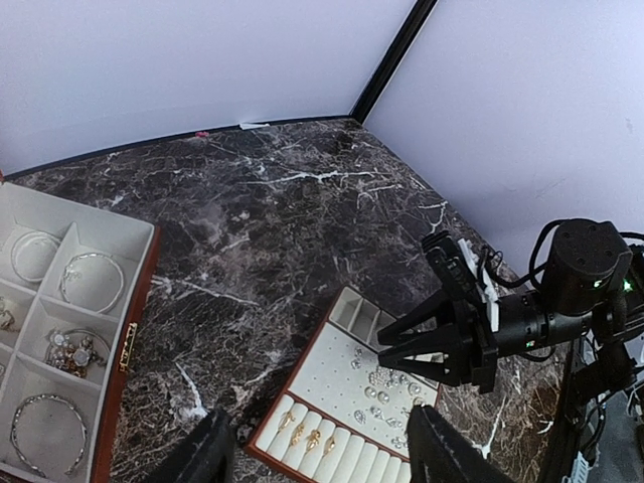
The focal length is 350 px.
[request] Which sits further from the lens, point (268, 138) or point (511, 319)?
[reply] Point (268, 138).
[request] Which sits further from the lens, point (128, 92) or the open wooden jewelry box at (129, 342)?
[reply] Point (128, 92).
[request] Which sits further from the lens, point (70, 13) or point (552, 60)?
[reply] Point (552, 60).
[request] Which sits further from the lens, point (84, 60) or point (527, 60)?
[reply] Point (527, 60).
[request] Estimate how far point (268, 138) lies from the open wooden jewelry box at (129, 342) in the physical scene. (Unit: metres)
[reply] 0.432 meters.
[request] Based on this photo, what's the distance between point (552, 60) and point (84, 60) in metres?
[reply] 0.787 meters.
